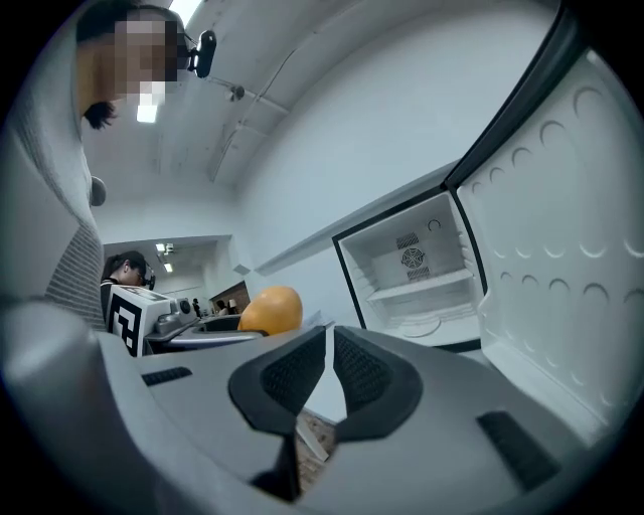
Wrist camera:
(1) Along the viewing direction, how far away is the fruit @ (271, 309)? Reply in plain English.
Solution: About 14 cm from the camera.
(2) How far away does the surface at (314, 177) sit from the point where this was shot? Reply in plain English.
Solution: Depth: 135 cm.
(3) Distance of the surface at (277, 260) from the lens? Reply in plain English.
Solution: Roughly 197 cm from the viewpoint.
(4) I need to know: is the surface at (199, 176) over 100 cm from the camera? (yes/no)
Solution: Yes
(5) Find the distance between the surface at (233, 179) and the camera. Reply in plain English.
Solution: I'd estimate 238 cm.
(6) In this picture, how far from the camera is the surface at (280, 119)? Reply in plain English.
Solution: About 159 cm.
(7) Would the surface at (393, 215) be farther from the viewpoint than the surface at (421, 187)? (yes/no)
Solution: No
